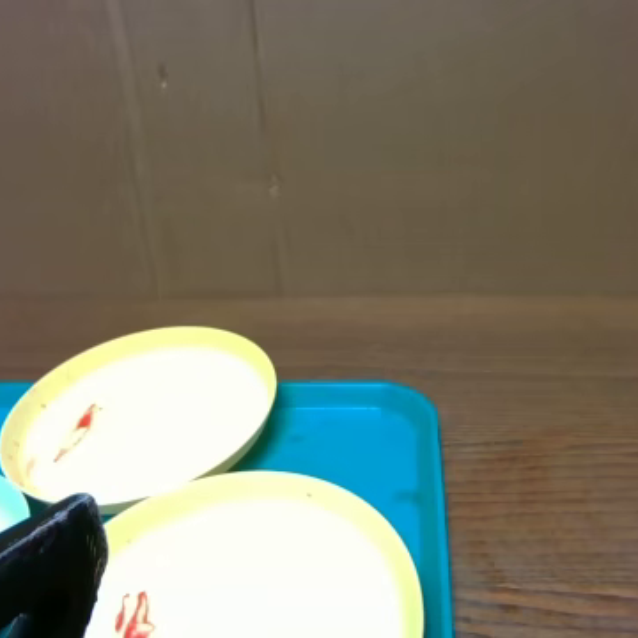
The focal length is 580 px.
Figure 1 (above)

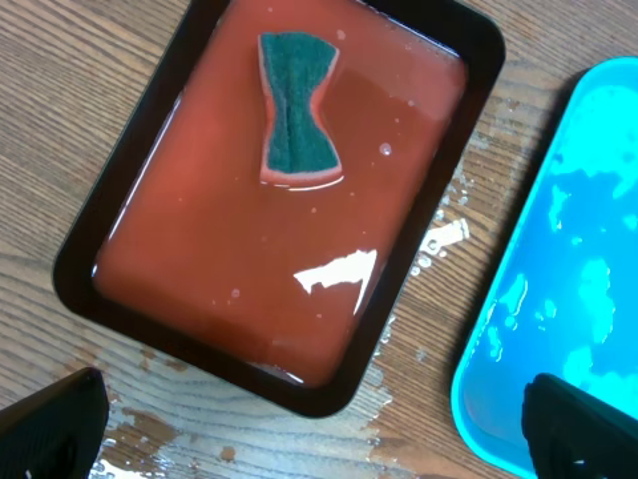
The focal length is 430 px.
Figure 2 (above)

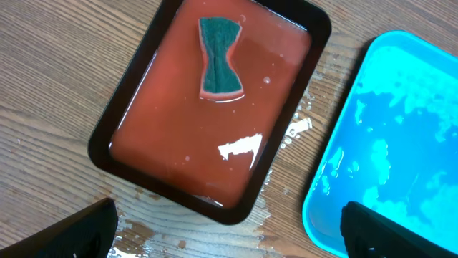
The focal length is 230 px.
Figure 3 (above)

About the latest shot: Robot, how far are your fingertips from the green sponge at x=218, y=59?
approximately 8.1 inches
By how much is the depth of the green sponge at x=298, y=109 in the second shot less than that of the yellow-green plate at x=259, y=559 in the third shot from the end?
1.7 inches
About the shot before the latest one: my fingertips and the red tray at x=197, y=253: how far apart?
approximately 7.9 inches
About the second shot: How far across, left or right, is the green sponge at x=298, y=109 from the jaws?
left: 0.4 inches
